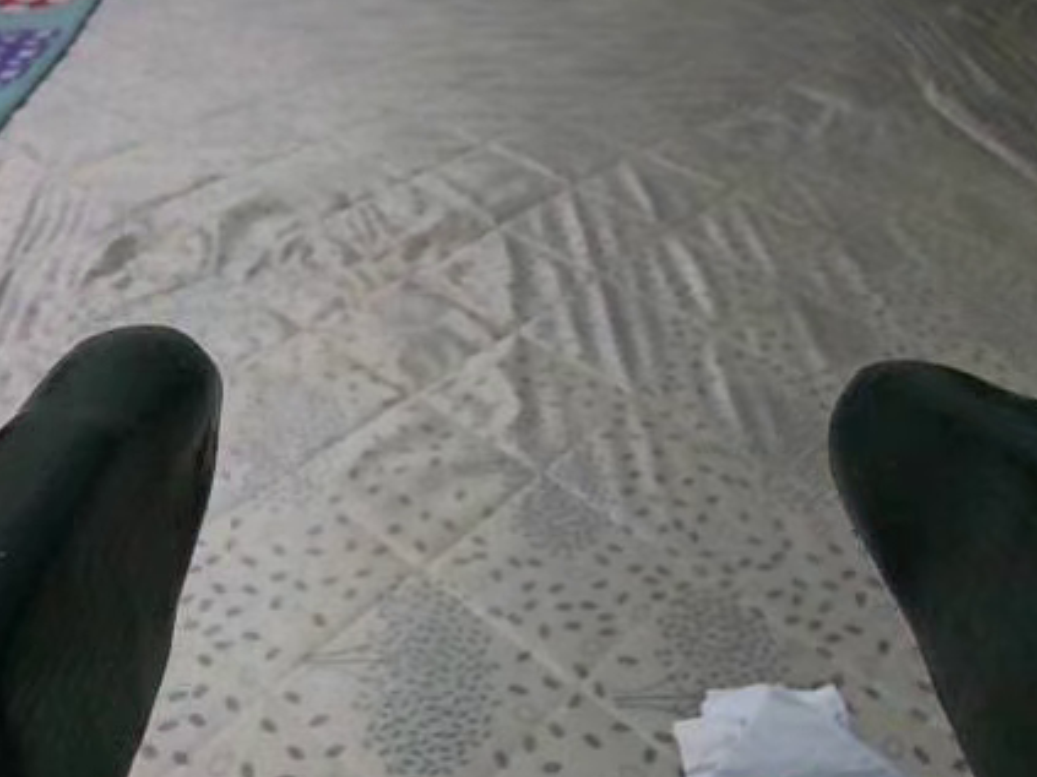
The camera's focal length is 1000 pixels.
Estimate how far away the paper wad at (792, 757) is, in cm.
42.4
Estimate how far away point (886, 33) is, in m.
1.273
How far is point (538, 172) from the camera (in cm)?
88.8
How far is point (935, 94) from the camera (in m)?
1.135
